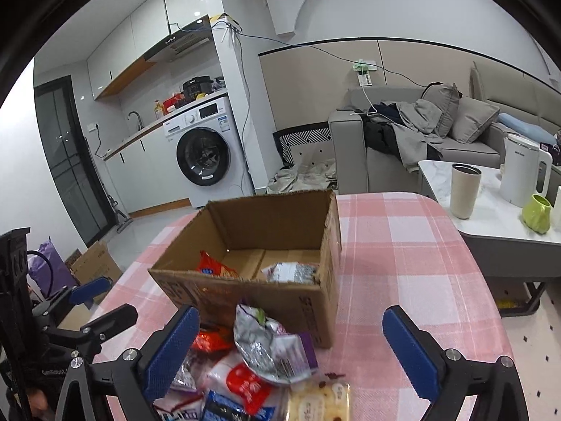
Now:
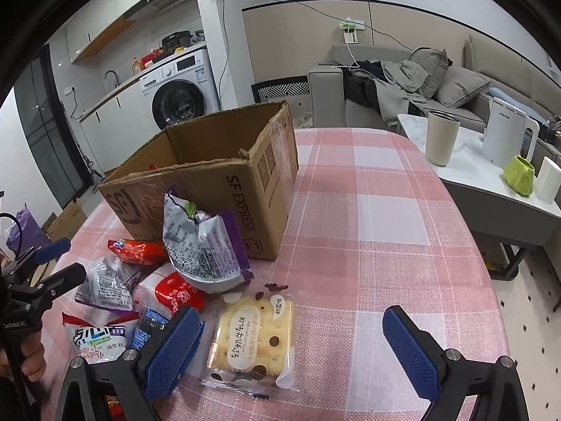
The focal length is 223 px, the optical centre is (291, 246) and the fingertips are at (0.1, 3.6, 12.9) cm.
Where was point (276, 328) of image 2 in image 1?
[337, 409]
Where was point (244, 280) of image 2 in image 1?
[311, 374]
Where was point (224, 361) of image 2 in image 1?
out of view
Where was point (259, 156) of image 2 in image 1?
[326, 275]
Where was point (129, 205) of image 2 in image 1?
[184, 293]
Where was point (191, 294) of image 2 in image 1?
[261, 385]
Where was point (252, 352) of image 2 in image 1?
out of view
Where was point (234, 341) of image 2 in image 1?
out of view
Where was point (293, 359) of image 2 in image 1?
out of view
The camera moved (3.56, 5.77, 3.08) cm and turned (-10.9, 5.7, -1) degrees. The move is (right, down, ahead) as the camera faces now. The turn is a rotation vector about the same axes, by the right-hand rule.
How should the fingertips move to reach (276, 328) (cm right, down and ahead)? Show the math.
Match in image 1: (337, 409)
Lens distortion: too large to triangulate
Depth ≈ 16.3 cm
Right of the camera ≈ -1.2 cm
Down from the camera ≈ 6.3 cm
From the fingertips = (right, down, depth) - fingertips = (-1.2, 6.3, 16.3) - (0.1, 3.6, 12.9) = (-1.3, 2.7, 3.4) cm
Would the fingertips close on that exact spot? no
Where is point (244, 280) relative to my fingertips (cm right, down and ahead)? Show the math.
Match in image 1: (311, 374)
Lens distortion: too large to triangulate
Depth ≈ 17.7 cm
Right of the camera = (x - centre x) · depth / focal length = (244 - 291) · 17.7 / 223 = -3.7 cm
Down from the camera = (y - centre y) · depth / focal length = (280 - 246) · 17.7 / 223 = 2.7 cm
From the fingertips = (right, down, depth) - fingertips = (-3.7, 2.7, 17.7) - (0.1, 3.6, 12.9) = (-3.8, -0.9, 4.8) cm
Would the fingertips close on that exact spot? no
